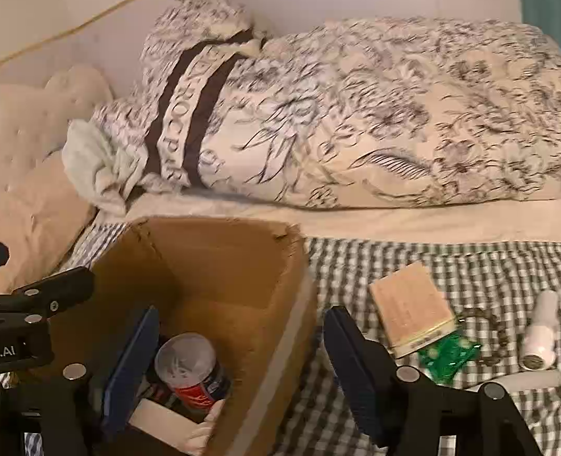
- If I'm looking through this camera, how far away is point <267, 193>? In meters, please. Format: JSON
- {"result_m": 0.556}
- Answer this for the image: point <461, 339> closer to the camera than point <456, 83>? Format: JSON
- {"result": true}
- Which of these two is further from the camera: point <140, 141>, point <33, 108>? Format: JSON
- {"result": "point <33, 108>"}
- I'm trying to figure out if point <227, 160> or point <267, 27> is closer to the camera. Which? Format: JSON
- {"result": "point <227, 160>"}
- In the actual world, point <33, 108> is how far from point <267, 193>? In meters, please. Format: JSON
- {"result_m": 1.285}
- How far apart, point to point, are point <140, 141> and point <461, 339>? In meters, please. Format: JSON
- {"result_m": 0.633}
